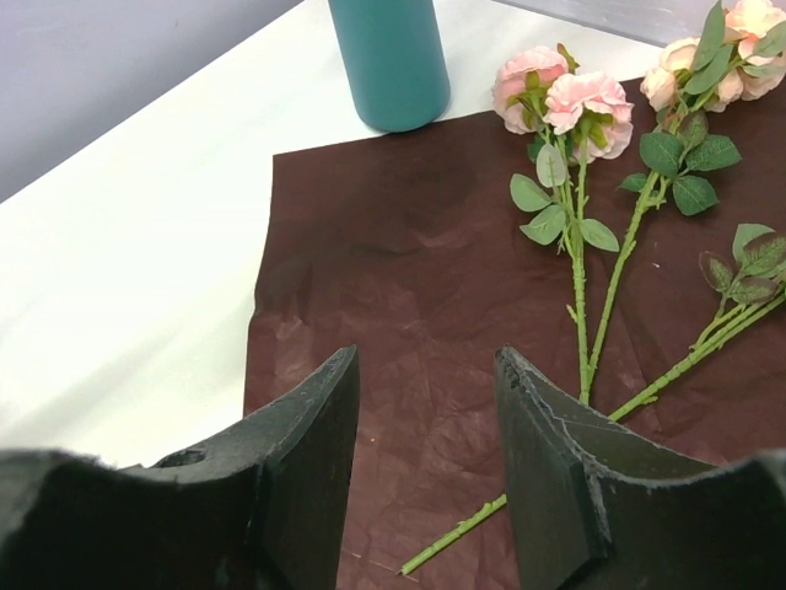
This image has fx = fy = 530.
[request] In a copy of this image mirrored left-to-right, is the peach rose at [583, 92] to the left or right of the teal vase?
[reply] left
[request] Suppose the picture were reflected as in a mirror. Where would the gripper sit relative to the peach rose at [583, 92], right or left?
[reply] right
